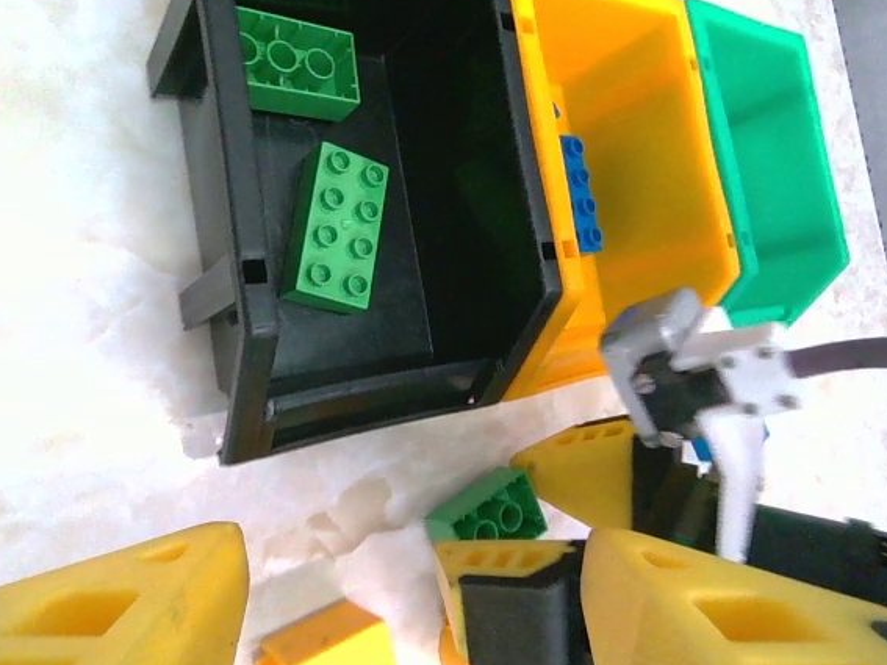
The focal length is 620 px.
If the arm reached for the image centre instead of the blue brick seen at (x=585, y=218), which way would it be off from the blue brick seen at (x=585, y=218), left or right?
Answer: Left
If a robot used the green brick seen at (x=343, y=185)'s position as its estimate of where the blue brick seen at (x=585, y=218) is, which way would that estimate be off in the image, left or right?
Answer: Left
